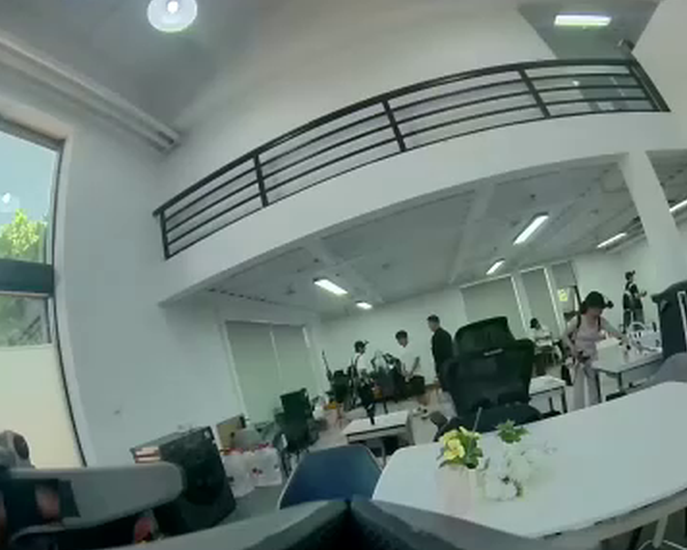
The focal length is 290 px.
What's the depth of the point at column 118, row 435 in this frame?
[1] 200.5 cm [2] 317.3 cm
1
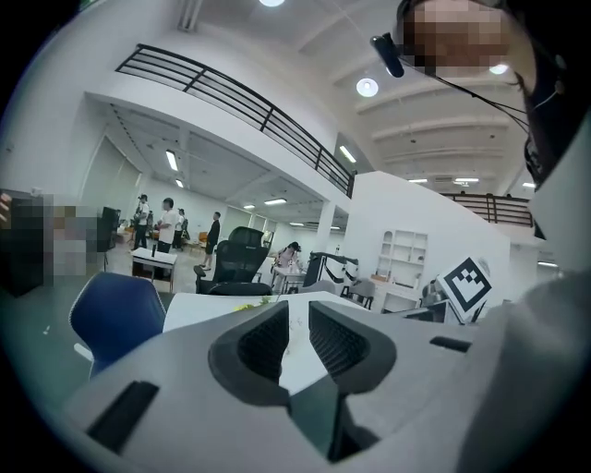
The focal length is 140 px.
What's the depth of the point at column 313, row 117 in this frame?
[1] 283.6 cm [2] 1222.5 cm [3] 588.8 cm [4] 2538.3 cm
1
